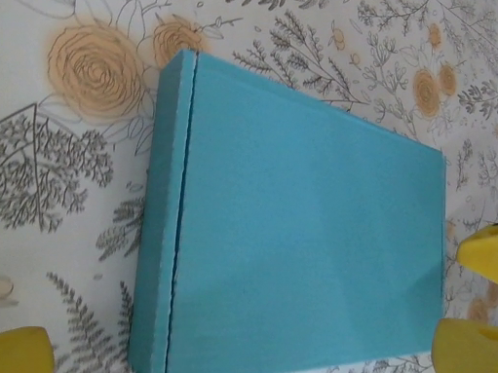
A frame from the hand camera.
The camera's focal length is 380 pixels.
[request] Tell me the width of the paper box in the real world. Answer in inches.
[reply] 5.0
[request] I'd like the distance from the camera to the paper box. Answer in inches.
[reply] 6.9
